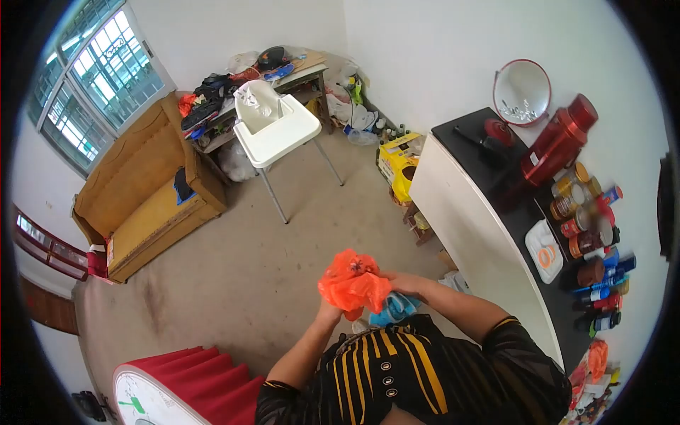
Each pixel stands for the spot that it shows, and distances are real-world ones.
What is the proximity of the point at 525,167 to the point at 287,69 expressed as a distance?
147.0 centimetres

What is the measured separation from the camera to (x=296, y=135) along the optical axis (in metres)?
0.956

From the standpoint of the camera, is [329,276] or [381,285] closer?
[381,285]

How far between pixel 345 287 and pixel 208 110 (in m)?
1.393

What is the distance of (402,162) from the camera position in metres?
1.293

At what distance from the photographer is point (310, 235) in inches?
58.26

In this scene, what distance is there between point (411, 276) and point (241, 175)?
154.1cm

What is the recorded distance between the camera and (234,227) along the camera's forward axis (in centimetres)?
155.8

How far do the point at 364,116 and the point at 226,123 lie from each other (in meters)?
1.139

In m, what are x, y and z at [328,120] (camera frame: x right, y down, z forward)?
(-0.131, -0.703, 1.654)

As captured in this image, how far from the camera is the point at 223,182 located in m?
1.578

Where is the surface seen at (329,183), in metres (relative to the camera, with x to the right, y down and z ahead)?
(-0.111, -0.182, 1.640)

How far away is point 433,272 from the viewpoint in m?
1.260

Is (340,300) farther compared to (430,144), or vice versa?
(430,144)

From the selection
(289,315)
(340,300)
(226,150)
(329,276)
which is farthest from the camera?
(226,150)

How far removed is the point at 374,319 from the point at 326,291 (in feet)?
0.409

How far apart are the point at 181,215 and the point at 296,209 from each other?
0.903 m

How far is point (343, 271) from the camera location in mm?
409

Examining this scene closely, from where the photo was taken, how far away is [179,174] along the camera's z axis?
1327 millimetres

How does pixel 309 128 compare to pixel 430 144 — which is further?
pixel 309 128

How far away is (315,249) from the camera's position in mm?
1446

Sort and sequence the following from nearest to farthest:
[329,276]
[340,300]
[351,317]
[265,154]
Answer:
[340,300]
[329,276]
[351,317]
[265,154]

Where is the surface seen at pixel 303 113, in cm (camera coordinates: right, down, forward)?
(-21.3, -48.9, 104.6)
